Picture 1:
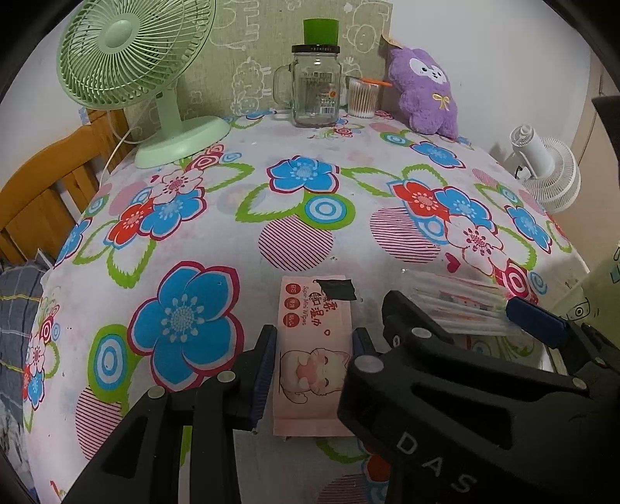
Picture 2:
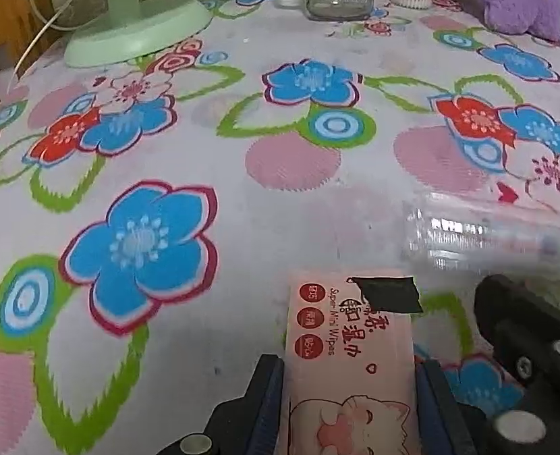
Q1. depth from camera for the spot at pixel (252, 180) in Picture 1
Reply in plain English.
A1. Judging by eye, the spot at pixel (252, 180) in Picture 1 is 0.224 m from the camera.

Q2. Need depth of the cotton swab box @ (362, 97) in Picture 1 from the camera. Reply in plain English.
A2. The z-distance from the camera to the cotton swab box @ (362, 97) in Picture 1 is 0.348 m.

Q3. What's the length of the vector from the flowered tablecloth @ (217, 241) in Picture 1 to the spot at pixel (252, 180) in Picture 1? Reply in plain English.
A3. distance from the flowered tablecloth @ (217, 241) in Picture 1 to the spot at pixel (252, 180) in Picture 1 is roughly 0.086 m

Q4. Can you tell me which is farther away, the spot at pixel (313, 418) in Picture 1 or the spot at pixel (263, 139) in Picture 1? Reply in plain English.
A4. Of the pair the spot at pixel (313, 418) in Picture 1 and the spot at pixel (263, 139) in Picture 1, the one farther out is the spot at pixel (263, 139) in Picture 1.

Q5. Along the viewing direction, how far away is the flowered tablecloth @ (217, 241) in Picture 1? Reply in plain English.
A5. The flowered tablecloth @ (217, 241) in Picture 1 lies at roughly 0.172 m from the camera.

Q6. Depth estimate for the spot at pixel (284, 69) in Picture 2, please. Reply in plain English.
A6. The distance from the camera to the spot at pixel (284, 69) in Picture 2 is 0.318 m.

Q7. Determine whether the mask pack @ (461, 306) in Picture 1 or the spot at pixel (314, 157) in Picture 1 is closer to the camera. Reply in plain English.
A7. Measured from the camera, the closer of the mask pack @ (461, 306) in Picture 1 and the spot at pixel (314, 157) in Picture 1 is the mask pack @ (461, 306) in Picture 1.

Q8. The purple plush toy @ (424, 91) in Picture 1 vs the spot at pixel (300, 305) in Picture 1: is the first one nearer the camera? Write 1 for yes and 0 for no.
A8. 0

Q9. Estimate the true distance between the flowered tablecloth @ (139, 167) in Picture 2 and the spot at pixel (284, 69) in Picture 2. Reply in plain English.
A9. The flowered tablecloth @ (139, 167) in Picture 2 and the spot at pixel (284, 69) in Picture 2 sit about 0.147 m from each other.

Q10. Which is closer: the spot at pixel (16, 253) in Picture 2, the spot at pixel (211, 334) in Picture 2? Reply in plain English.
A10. The nearer to the camera, of the spot at pixel (16, 253) in Picture 2 and the spot at pixel (211, 334) in Picture 2, is the spot at pixel (211, 334) in Picture 2.

